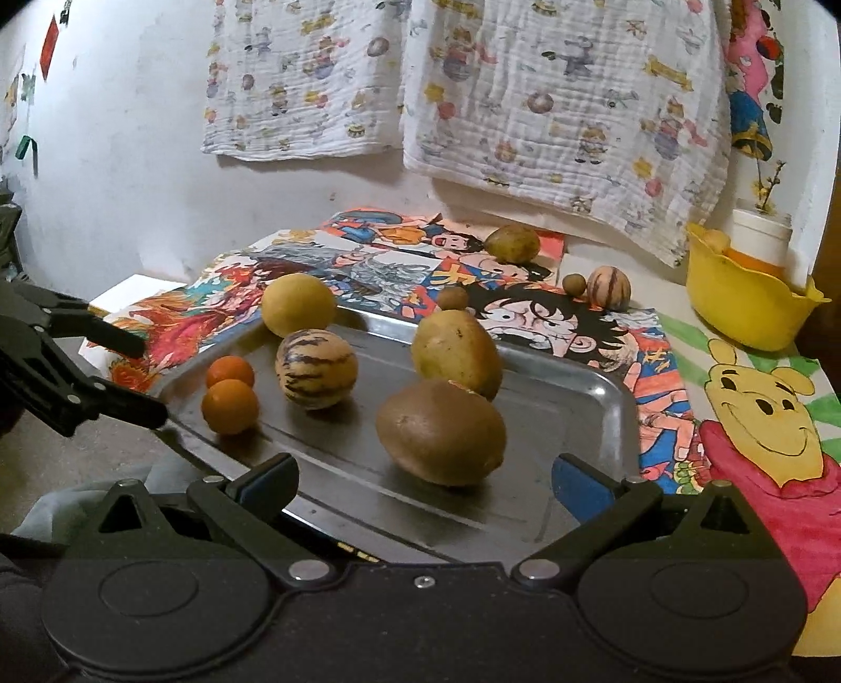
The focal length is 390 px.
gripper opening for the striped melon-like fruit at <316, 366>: 48mm
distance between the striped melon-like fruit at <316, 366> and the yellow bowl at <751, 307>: 426mm
